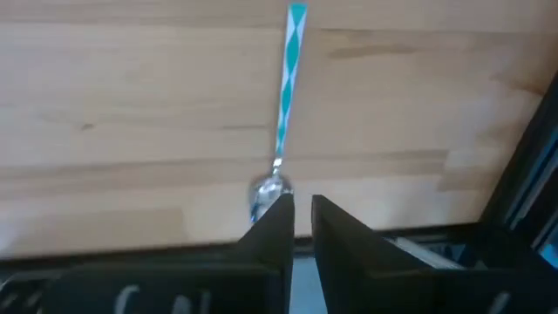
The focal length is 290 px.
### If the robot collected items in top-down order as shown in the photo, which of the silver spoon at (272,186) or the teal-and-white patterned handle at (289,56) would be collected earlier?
the teal-and-white patterned handle

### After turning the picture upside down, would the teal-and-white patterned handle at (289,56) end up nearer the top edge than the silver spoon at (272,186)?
no

